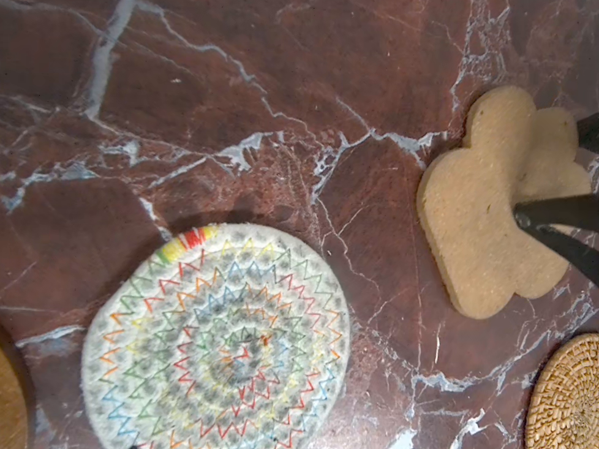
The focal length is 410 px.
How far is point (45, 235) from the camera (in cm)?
14.3
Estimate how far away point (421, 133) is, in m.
0.208
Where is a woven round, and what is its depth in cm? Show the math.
Location: (218, 342)
Endpoints: (132, 276), (306, 440)
Apparent size = sqrt((306 - 132)**2 + (440 - 276)**2) = 239 px
Real size ~ 10.0 cm
Distance from the camera = focal length * real size / apparent size = 410 * 10.0 / 239 = 17.2 cm
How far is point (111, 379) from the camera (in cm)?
15.0
